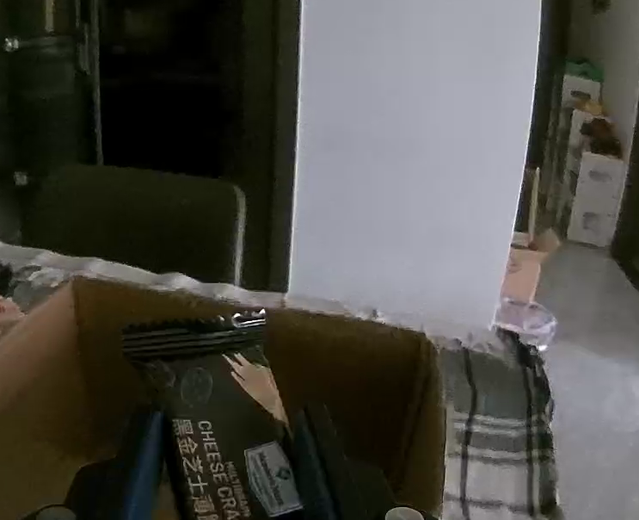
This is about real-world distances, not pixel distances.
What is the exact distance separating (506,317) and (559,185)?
210.8cm

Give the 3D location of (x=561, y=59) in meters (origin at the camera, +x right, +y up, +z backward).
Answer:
(1.903, 1.510, -3.578)

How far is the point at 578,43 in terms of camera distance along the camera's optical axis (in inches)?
138.93

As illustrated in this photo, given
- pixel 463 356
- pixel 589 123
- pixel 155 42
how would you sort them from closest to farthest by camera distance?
1. pixel 463 356
2. pixel 155 42
3. pixel 589 123

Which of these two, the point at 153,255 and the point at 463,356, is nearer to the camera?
the point at 463,356

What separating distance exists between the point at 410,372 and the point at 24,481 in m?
0.211

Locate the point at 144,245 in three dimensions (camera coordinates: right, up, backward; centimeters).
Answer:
(-24.8, 2.1, -72.6)

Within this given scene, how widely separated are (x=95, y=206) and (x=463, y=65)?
905 mm

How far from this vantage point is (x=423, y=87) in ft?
4.021

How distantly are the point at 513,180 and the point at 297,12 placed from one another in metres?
0.669

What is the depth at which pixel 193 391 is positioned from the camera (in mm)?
117

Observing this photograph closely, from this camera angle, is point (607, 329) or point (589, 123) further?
point (589, 123)

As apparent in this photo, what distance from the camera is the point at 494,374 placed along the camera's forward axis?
1.675 ft

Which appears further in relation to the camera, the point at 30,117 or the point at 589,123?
the point at 589,123

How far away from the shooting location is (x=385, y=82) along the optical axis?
1239 mm

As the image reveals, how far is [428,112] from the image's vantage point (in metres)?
1.246

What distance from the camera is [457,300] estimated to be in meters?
1.413

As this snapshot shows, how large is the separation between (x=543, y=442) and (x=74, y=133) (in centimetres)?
165.2

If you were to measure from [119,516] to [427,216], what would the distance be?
4.326 feet

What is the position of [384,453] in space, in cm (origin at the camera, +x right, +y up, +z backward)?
(4.5, -12.2, -32.2)

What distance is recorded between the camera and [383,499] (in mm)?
86

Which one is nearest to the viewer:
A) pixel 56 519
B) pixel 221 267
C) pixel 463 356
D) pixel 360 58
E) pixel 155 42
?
pixel 56 519

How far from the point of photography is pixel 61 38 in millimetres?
1473
